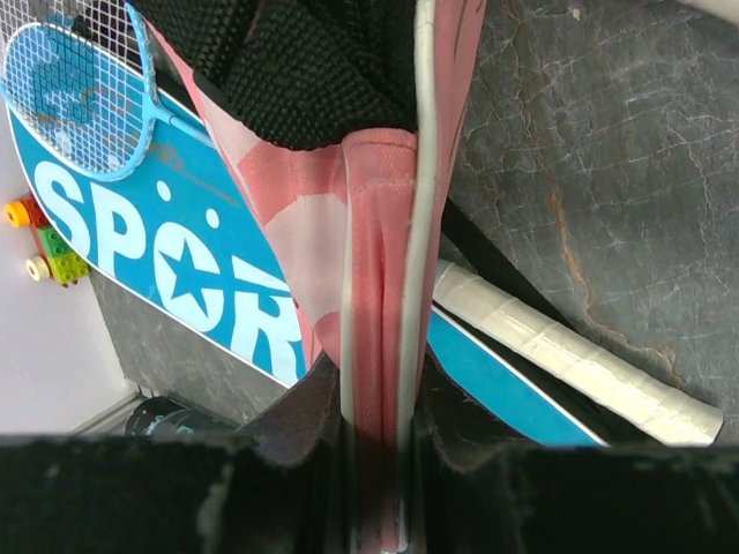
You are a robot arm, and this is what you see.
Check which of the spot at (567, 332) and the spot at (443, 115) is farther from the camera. spot at (567, 332)
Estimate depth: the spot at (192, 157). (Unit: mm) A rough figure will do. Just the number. 381
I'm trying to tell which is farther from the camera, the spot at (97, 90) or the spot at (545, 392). spot at (97, 90)
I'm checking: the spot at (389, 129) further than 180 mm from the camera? nope
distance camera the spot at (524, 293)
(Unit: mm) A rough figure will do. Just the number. 284
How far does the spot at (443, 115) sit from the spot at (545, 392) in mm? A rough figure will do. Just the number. 234
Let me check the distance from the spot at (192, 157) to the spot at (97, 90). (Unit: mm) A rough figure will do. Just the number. 106
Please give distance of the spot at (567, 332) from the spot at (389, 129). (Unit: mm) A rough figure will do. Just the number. 222
